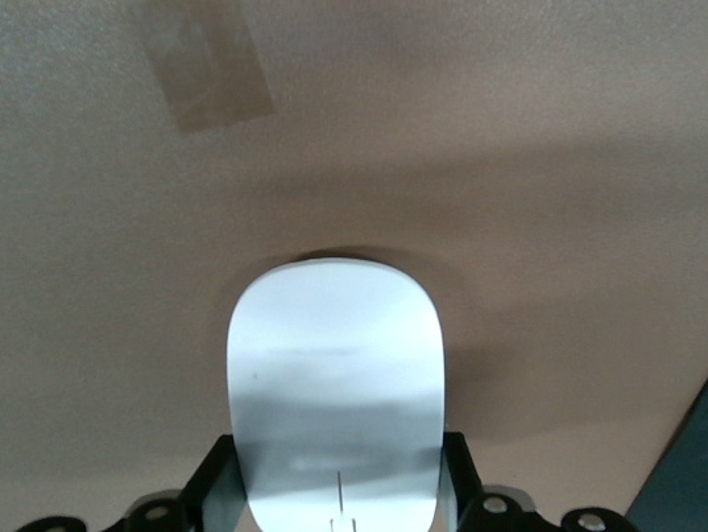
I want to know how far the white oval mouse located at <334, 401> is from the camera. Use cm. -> 13.9 centimetres
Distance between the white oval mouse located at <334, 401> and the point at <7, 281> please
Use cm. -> 9.6 centimetres
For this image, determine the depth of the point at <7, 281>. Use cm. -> 14.4 centimetres
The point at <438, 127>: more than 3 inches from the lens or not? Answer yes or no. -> yes
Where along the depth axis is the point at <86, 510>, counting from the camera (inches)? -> 7.4 inches
